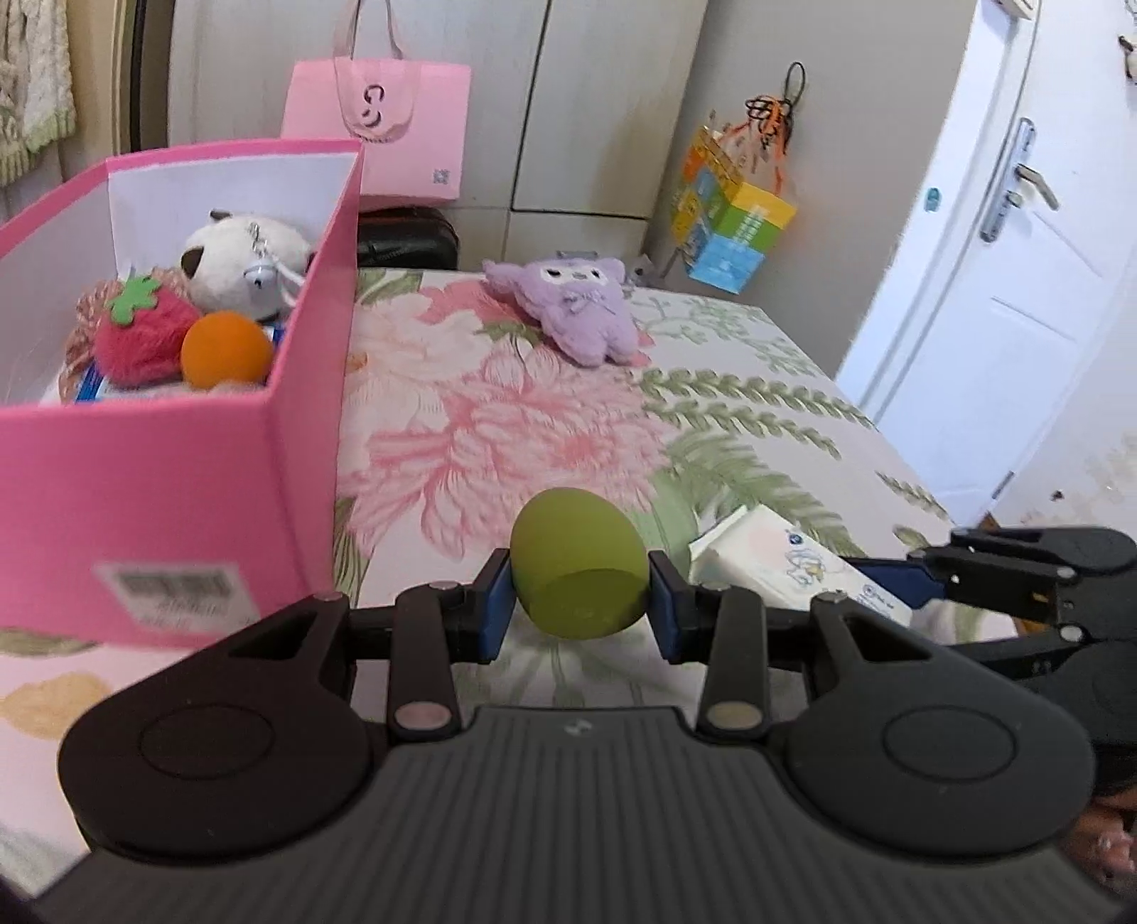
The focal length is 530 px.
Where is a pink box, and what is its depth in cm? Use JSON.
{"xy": [171, 457], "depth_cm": 8.8}
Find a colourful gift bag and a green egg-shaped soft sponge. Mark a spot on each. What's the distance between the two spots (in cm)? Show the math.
Colourful gift bag: at (728, 222), depth ≈ 75.7 cm
Green egg-shaped soft sponge: at (578, 556), depth ≈ 13.1 cm
Offset across the image ≈ 43.7 cm
Depth offset = 75.7 − 13.1 = 62.6 cm
Distance = √(offset across the image² + depth offset²) = √(43.7² + 62.6²) = 76.3 cm
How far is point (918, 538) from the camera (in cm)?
27.3
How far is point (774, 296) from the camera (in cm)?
83.1
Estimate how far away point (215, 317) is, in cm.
19.2
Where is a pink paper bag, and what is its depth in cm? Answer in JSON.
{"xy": [404, 107], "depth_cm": 72.0}
